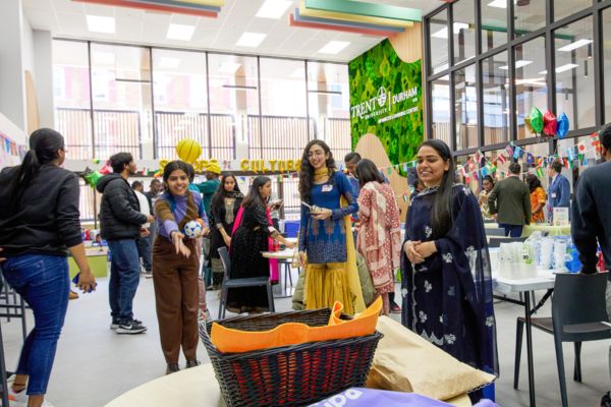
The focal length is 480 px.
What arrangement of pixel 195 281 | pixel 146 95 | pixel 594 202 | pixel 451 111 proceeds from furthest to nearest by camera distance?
pixel 146 95 > pixel 451 111 > pixel 195 281 > pixel 594 202

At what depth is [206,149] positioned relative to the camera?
16219 millimetres

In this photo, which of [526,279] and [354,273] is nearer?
[526,279]

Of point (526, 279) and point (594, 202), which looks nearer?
point (594, 202)

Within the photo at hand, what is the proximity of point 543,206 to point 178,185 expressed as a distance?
590 cm

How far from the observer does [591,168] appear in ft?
7.00

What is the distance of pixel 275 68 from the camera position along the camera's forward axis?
42.7 feet

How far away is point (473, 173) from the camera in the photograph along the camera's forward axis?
27.3 feet

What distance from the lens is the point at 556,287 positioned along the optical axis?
236 cm

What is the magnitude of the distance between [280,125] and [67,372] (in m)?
21.9

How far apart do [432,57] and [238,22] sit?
4.14m

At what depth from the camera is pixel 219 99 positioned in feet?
43.3

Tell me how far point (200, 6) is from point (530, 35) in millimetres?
5457

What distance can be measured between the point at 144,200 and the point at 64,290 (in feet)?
13.7

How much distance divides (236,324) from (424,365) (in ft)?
1.28

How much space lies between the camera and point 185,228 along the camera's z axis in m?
3.08

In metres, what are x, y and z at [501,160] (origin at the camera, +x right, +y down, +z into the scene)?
(3.18, -0.70, 7.82)

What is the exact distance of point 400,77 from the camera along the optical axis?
10961 mm

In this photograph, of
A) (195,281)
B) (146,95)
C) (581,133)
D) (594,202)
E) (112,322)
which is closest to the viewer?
(594,202)

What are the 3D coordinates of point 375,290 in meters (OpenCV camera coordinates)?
(0.57, 0.71, 3.95)

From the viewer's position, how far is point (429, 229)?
2.19 m

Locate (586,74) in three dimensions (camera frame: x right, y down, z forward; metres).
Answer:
(4.15, -1.90, 7.13)

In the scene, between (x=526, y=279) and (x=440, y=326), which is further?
(x=526, y=279)
